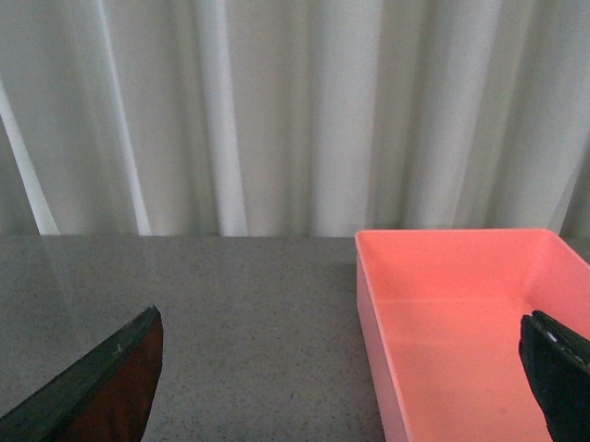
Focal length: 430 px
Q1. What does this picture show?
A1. It shows a coral-pink open container on a dark grey surface in front of pale curtains, with dark gripper fingers at the edges.

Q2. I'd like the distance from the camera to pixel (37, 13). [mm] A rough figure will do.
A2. 571 mm

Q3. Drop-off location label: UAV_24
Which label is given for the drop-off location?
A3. UAV_24

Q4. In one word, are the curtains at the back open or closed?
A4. Closed

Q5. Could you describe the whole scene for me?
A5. An open, coral-pink container sits on the right side of a dark grey speckled surface, with pale curtains hanging behind it. Two dark gripper fingers reach in from the lower left and lower right edges. The rest of the surface looks clear.

